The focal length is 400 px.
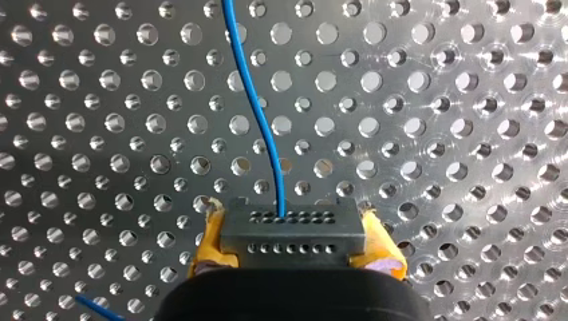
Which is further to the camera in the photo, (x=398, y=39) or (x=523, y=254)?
(x=523, y=254)

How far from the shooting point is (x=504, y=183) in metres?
0.185

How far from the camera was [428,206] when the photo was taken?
0.628 ft

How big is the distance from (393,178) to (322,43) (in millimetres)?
70

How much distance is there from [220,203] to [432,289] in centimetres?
11.4

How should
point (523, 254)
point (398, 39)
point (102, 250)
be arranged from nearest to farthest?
point (398, 39) < point (523, 254) < point (102, 250)

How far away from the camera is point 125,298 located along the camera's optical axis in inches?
8.67

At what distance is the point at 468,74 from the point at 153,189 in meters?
0.156

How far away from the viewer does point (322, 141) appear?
0.615 feet

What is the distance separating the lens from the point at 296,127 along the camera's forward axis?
0.187 meters

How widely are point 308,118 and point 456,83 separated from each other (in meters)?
0.065

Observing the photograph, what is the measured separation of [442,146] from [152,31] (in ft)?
0.463

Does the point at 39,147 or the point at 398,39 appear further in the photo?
the point at 39,147

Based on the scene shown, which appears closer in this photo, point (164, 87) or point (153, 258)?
point (164, 87)

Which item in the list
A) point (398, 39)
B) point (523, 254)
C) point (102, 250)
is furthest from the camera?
point (102, 250)

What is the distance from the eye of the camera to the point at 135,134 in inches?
7.68

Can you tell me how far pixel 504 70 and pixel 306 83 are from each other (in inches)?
3.32

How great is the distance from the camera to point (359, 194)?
0.633 ft

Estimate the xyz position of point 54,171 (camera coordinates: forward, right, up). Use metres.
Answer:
(0.204, -0.117, 0.000)

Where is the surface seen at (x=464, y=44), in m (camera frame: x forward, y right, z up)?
(0.171, 0.075, 0.054)

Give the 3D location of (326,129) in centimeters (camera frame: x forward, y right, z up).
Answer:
(18.7, 1.9, 2.0)

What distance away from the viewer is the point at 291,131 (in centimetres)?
18.8

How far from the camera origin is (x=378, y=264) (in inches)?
4.69
